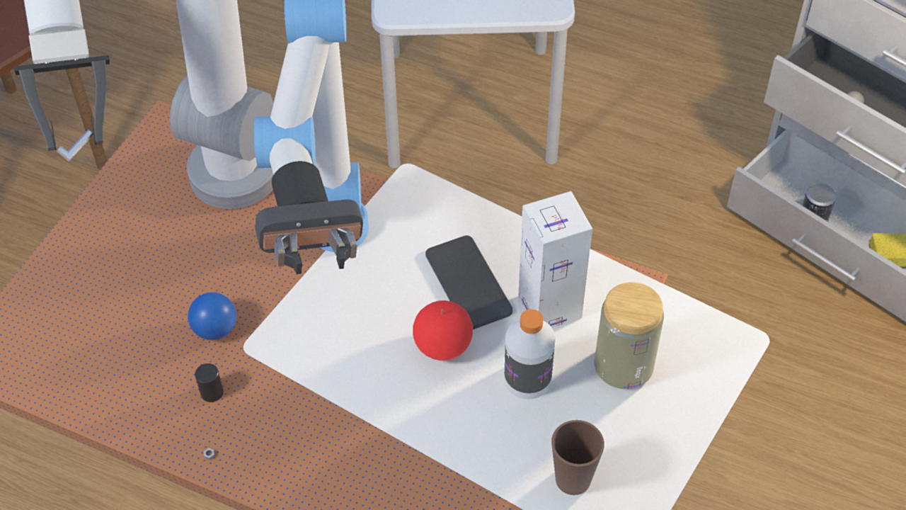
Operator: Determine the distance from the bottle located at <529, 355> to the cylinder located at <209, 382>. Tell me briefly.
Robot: From the bottle located at <529, 355> to the cylinder located at <209, 382> it is 42 centimetres.
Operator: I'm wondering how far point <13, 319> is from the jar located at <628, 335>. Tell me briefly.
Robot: The distance separating the jar located at <628, 335> and point <13, 319> is roughly 87 centimetres.
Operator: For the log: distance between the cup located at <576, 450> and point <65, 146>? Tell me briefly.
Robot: The cup located at <576, 450> and point <65, 146> sit about 199 centimetres from each other.
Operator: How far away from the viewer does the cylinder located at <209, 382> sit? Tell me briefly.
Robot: The camera sees the cylinder located at <209, 382> at a depth of 177 centimetres.
